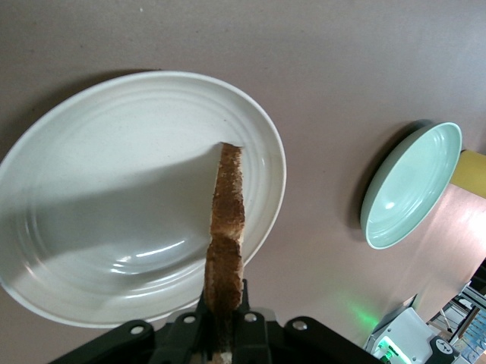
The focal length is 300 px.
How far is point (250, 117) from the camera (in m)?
0.213
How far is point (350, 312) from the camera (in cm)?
58.5
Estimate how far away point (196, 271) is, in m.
0.264
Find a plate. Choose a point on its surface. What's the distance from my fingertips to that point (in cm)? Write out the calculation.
Where the fingertips would meet: pixel (227, 296), depth ≈ 16.4 cm
Plate: pixel (411, 181), depth ≈ 43.3 cm
Forward = object depth - fingertip depth = 43.3 - 16.4 = 26.9 cm
Right of the fingertips ≈ 25.6 cm
Down from the fingertips ≈ -6.8 cm
Distance = sqrt(forward^2 + right^2 + down^2) = sqrt(26.9^2 + 25.6^2 + (-6.8)^2) = 37.8 cm
